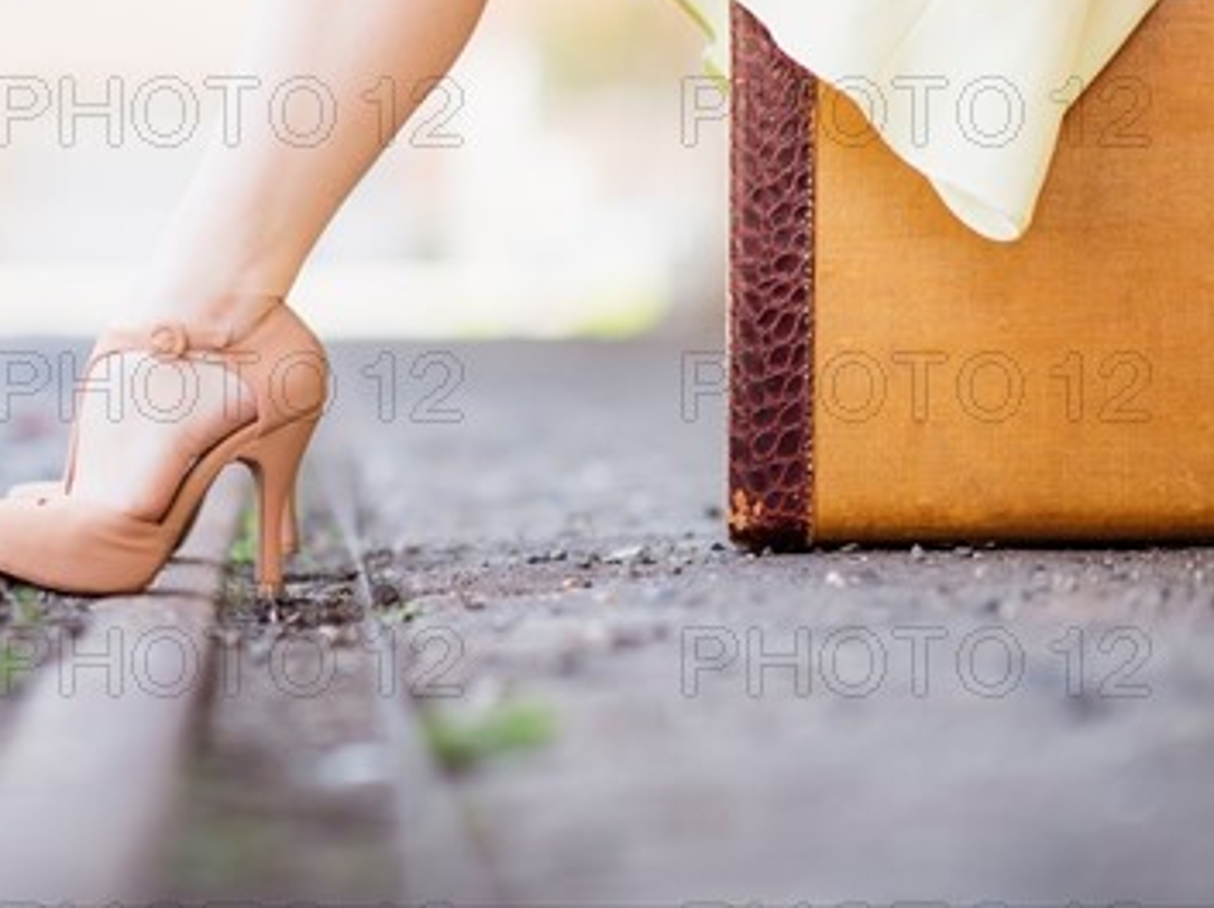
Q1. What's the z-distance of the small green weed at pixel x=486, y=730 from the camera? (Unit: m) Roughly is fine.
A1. 1.8 m

